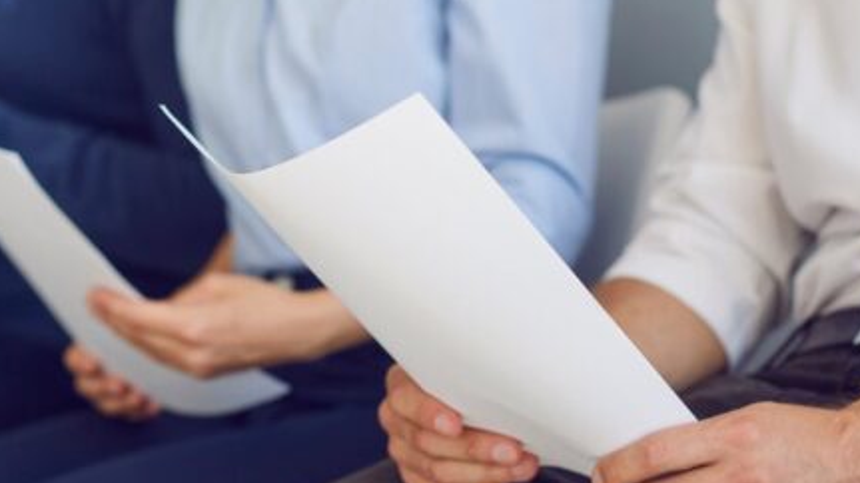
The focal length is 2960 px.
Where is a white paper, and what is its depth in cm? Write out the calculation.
Pixel: (463, 288)
Edge pixels: (172, 116), (635, 440)
Span in the image = √((635 - 172)² + (440 - 116)²) = 565 px
Real span ≈ 30.5 cm
Depth = focal length · real span / span in the image = 2960 · 30.5 / 565 = 159.8 cm
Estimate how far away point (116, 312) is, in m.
2.084
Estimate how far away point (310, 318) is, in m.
2.098
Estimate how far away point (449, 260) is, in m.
1.582
